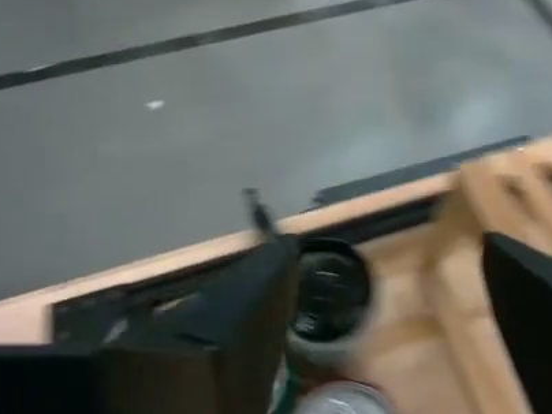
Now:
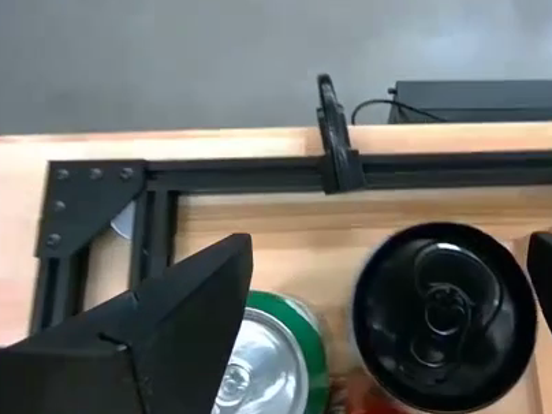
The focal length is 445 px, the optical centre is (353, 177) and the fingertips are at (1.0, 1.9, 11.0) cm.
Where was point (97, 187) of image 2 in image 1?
[92, 312]
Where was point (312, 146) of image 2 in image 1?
[255, 240]
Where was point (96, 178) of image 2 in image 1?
[90, 306]
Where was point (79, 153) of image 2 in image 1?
[73, 293]
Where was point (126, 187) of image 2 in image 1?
[115, 307]
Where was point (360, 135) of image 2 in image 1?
[291, 224]
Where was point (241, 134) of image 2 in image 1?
[196, 248]
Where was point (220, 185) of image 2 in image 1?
[187, 287]
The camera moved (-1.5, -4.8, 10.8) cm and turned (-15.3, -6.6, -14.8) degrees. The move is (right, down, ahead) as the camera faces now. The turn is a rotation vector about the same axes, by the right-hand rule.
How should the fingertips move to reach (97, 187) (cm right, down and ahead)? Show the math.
Match in image 1: (92, 312)
Lens distortion: small
Corrected for the turn = (92, 312) rotated by (15.3, 6.6, 14.8) degrees = (153, 128)
Parallax in y = 128 - 187 = -59 px
Pixels from centre = 128 - 177 = -49 px
Depth = (focal length * move down - pixels from centre * move ahead) / parallax = (445 * (-4.8) - (-49) * 10.8) / (-59) = (-2136 - (-529.2)) / (-59) = -1606.8 / (-59) = 27.2 cm
Right of the camera ~ -15.8 cm
Down from the camera ~ 0.7 cm
Offset = (right, down, depth) - fingertips = (-15.8, 0.7, 27.2) - (1.0, 1.9, 11.0) = (-16.8, -1.2, 16.2) cm
Between the fingers? no
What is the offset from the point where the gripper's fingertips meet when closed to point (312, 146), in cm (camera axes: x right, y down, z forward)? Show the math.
Match in image 1: (255, 240)
Lens distortion: small
Corrected for the turn = (255, 240) rotated by (15.3, 6.6, 14.8) degrees = (310, 101)
Parallax in y = 101 - 146 = -45 px
Pixels from centre = 101 - 177 = -76 px
Depth = (focal length * move down - pixels from centre * move ahead) / parallax = (445 * (-4.8) - (-76) * 10.8) / (-45) = (-2136 - (-820.8)) / (-45) = -1315.2 / (-45) = 29.2 cm
Right of the camera = (x - centre x) * depth / focal length = (312 - 353) * 29.2 / 445 = -2.7 cm
Down from the camera = (y - centre y) * depth / focal length = (146 - 177) * 29.2 / 445 = -2.0 cm
Offset = (right, down, depth) - fingertips = (-2.7, -2.0, 29.2) - (1.0, 1.9, 11.0) = (-3.7, -3.9, 18.2) cm
Between the fingers? no
